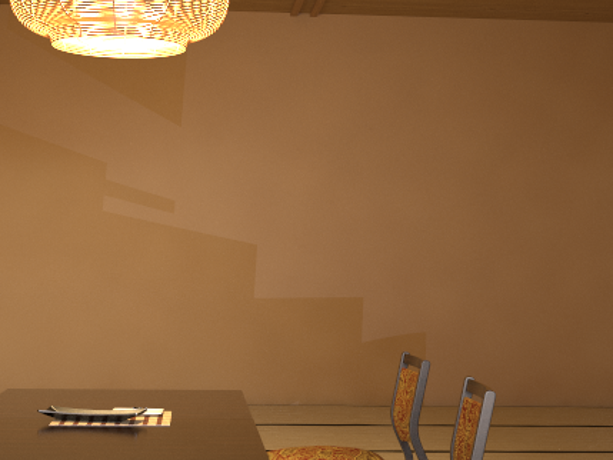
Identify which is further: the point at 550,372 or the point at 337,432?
the point at 550,372

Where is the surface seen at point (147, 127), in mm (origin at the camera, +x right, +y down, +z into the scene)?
(-1003, -645, 8006)

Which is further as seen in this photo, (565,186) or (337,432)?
(565,186)

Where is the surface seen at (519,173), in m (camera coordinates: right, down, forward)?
(1.38, -0.36, 8.22)

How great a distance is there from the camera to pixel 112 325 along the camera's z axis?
7.95m

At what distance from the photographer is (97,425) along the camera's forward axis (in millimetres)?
4202

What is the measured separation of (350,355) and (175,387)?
44.8 inches

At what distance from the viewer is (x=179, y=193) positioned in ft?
26.3

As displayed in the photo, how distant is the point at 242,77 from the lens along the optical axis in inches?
318

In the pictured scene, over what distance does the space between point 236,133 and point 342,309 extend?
1307mm

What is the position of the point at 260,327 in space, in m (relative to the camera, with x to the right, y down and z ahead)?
(-0.29, 0.62, 8.04)

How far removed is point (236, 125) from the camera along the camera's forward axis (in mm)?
8062

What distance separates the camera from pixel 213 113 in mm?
8047

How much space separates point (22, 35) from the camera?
26.1ft

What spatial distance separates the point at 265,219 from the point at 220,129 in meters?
0.64

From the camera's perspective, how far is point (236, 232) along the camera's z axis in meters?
8.04

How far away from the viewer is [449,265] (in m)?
8.16

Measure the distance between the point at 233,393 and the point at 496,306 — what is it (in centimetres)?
328

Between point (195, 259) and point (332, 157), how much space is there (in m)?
1.09

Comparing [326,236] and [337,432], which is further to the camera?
[326,236]

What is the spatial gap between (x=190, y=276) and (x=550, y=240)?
234 cm
